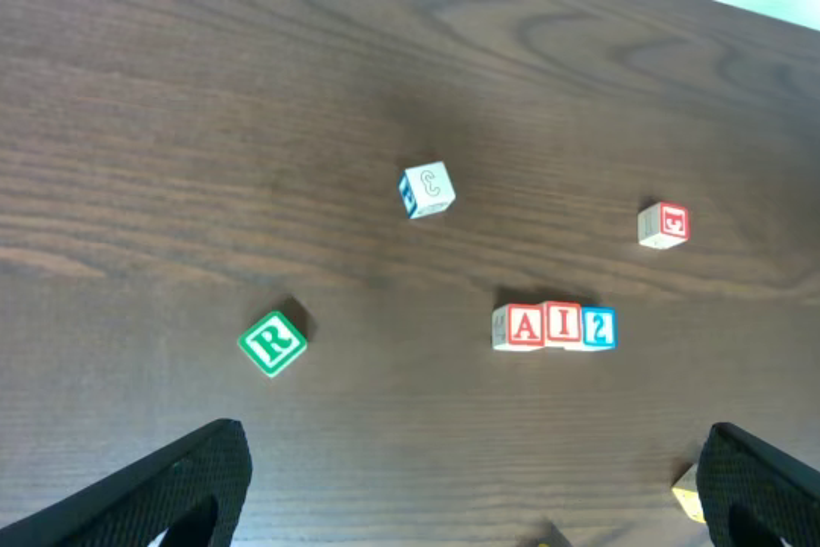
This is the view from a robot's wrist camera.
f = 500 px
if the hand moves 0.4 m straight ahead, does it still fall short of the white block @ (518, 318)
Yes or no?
No.

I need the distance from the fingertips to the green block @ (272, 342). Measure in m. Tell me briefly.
Approximately 0.235 m.

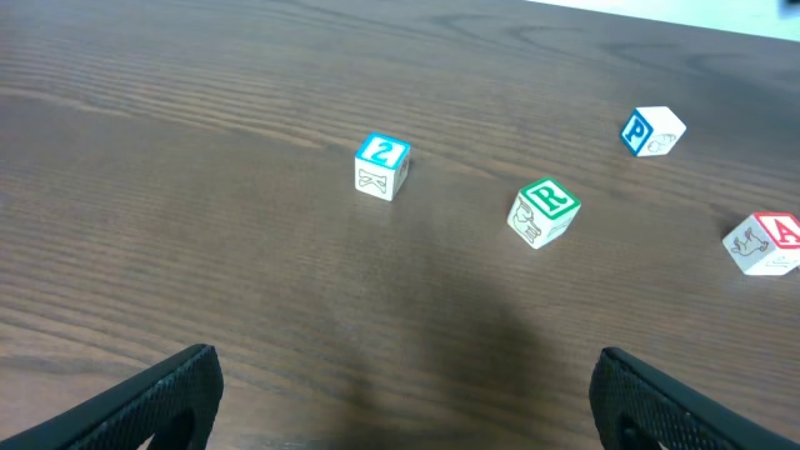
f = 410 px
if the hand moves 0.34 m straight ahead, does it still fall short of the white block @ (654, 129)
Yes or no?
No.

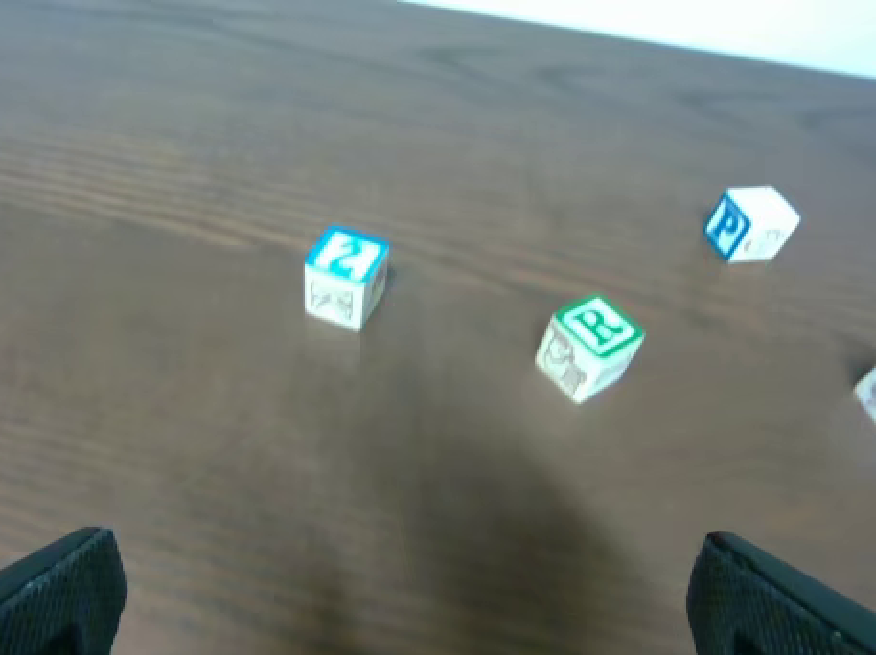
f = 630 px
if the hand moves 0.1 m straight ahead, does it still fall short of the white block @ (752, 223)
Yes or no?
Yes.

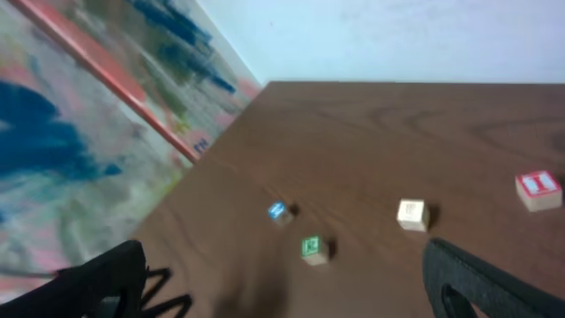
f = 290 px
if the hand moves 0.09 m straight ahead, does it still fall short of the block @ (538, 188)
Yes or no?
Yes.

